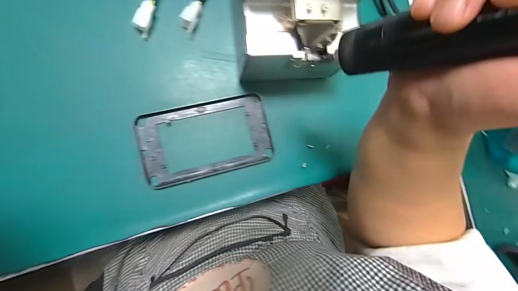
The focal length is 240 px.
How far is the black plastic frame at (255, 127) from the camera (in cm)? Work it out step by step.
Edge pixels: (140, 155), (268, 125)
True span: about 16.1 cm
Apparent span = sqrt((268 - 140)^2 + (155 - 125)^2) = 131 px
Depth = focal length * true span / apparent span = 240 * 16.1 / 131 = 29.5 cm
